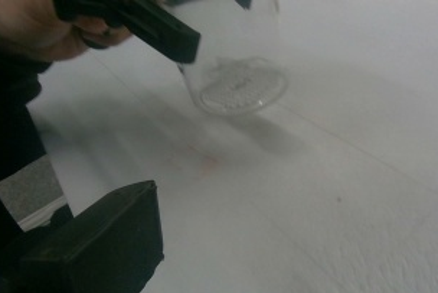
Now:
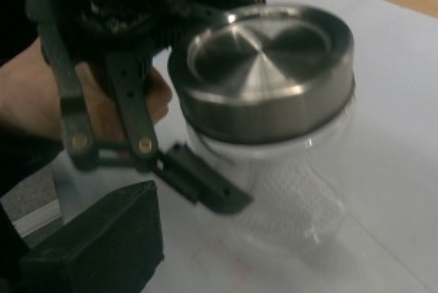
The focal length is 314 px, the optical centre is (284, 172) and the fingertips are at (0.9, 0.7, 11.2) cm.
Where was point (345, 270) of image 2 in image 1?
[296, 150]
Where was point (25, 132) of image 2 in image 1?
[13, 45]
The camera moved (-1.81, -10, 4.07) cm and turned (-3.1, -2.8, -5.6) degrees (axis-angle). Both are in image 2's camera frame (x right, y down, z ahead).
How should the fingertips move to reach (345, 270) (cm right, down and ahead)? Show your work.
Match in image 1: (296, 150)
Lens distortion: small
Without the rotation = (296, 150) rotated by (3.1, 2.8, 5.6) degrees = (314, 135)
Disparity in y = 135 − 270 = -135 px
Pixels from centre = 135 − 172 = -37 px
Depth = (focal length × move down − pixels from centre × move ahead) ÷ disparity = (314 × (-10) − (-37) × 4.07) ÷ (-135) = (-3140 − (-150.59)) ÷ (-135) = -2989.41 ÷ (-135) = 22.1 cm
Right of the camera = (x − centre x) × depth ÷ focal length = (345 − 284) × 22.1 ÷ 314 = 4.3 cm
Down from the camera = (y − centre y) × depth ÷ focal length = (270 − 172) × 22.1 ÷ 314 = 6.9 cm
Offset = (right, down, depth) − fingertips = (4.3, 6.9, 22.1) − (0.9, 0.7, 11.2) = (3.4, 6.2, 10.9) cm
Between the fingers? no
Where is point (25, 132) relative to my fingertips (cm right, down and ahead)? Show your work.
Match in image 1: (13, 45)
Lens distortion: small
Without the rotation = (13, 45) rotated by (3.1, 2.8, 5.6) degrees = (46, 5)
Disparity in y = 5 − 132 = -127 px
Pixels from centre = 5 − 172 = -167 px
Depth = (focal length × move down − pixels from centre × move ahead) ÷ disparity = (314 × (-10) − (-167) × 4.07) ÷ (-127) = (-3140 − (-679.69)) ÷ (-127) = -2460.31 ÷ (-127) = 19.4 cm
Right of the camera ≈ -16.2 cm
Down from the camera ≈ -2.5 cm
Offset = (right, down, depth) − fingertips = (-16.2, -2.5, 19.4) − (0.9, 0.7, 11.2) = (-17.1, -3.2, 8.2) cm
Between the fingers? no
